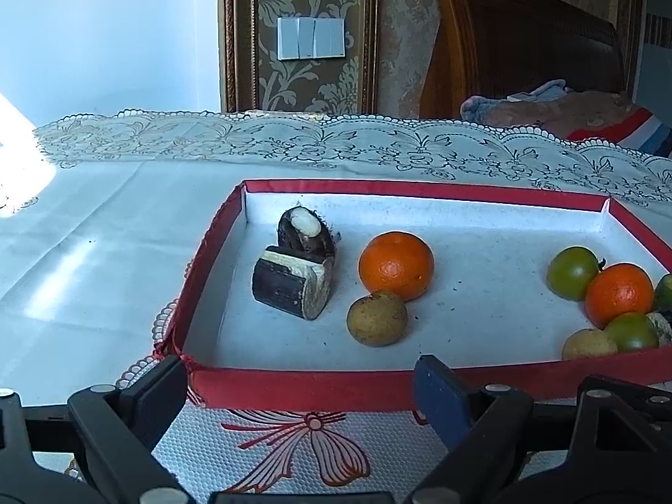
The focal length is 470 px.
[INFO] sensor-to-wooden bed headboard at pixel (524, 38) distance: 131 cm
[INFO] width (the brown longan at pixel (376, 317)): 3 cm
